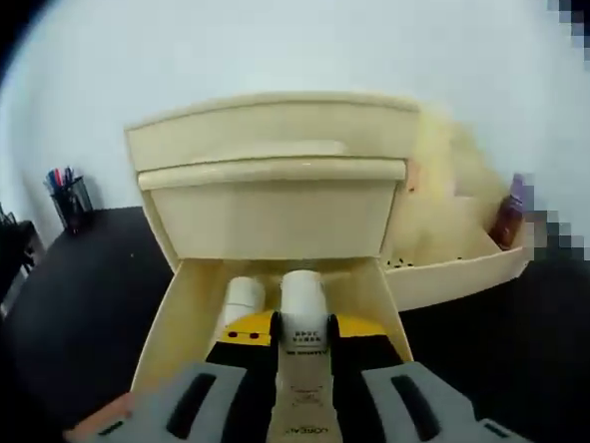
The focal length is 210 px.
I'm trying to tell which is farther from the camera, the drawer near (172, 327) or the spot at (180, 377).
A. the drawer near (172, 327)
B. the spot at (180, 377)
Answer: A
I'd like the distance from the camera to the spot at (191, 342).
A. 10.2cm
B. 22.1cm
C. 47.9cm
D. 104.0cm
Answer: A
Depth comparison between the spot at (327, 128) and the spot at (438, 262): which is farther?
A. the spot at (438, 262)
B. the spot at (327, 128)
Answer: A
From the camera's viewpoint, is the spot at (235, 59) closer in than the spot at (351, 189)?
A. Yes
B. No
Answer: B
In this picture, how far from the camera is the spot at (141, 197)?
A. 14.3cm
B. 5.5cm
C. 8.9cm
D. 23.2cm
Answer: C
